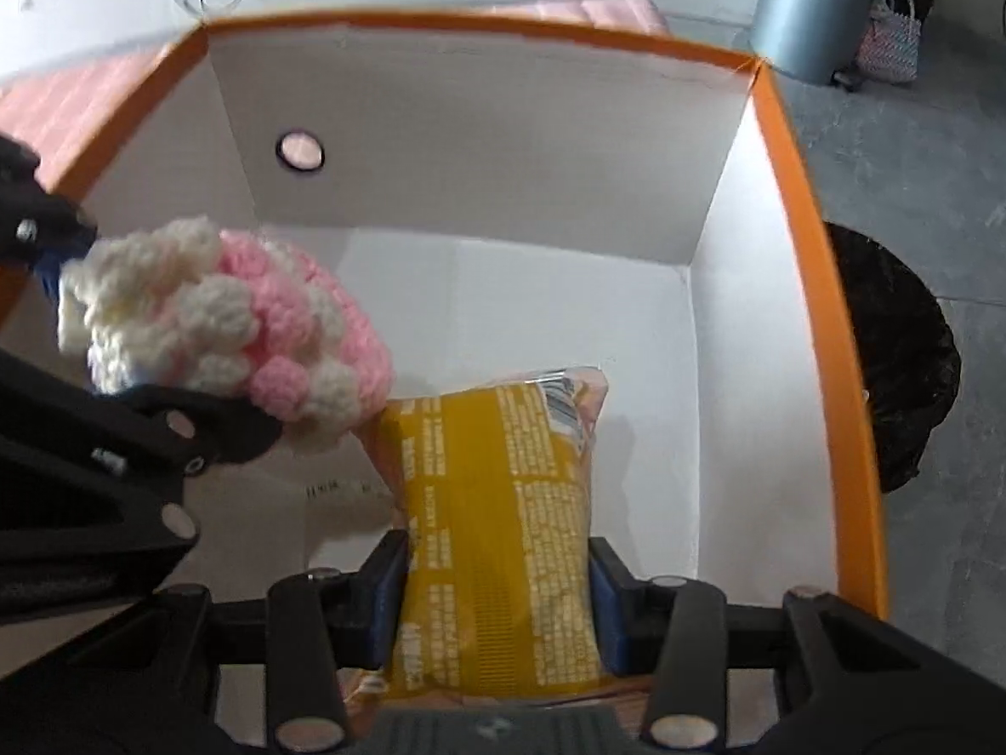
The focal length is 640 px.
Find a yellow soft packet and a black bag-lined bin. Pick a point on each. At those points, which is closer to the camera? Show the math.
Yellow soft packet: pixel (501, 507), depth ~ 12.8 cm
Black bag-lined bin: pixel (900, 354), depth ~ 54.0 cm
Compare the depths: 12.8 < 54.0
Closer to the camera: yellow soft packet
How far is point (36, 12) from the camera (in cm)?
108.2
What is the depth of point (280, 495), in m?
0.223
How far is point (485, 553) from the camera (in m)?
0.121
